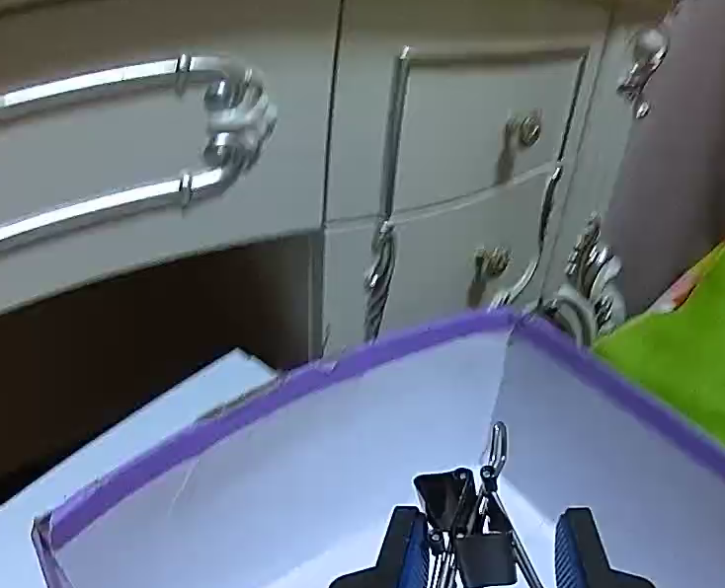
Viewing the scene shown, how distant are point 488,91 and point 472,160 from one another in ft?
0.164

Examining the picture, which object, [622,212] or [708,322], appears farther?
[622,212]

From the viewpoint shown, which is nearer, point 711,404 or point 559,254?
point 711,404

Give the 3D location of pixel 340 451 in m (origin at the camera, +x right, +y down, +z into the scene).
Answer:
(-0.011, 0.072, 0.275)

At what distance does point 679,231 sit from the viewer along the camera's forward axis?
716 millimetres

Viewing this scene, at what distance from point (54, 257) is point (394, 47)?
215mm

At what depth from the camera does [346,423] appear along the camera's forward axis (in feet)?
0.886

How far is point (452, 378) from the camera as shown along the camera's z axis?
0.296 m

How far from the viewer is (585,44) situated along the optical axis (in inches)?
17.12

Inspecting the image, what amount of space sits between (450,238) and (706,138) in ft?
1.472

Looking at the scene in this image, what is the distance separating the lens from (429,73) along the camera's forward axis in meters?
0.347

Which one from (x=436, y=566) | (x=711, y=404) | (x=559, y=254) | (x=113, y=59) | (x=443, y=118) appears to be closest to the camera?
(x=436, y=566)

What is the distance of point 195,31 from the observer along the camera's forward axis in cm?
27.1

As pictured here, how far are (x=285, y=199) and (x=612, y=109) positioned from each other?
0.325 meters

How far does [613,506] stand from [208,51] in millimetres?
305

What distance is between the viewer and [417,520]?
11.0 centimetres

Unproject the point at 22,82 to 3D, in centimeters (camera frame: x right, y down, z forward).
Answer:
(-16.0, -9.9, 23.8)

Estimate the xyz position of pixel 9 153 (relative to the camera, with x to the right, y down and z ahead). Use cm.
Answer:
(-17.2, -7.0, 25.2)

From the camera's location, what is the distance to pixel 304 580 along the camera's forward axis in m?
0.279

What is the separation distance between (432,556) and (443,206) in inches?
12.87

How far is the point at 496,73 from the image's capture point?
1.240 ft

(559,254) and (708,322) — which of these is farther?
(559,254)

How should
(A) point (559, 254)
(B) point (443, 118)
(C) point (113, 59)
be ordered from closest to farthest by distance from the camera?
(C) point (113, 59) → (B) point (443, 118) → (A) point (559, 254)
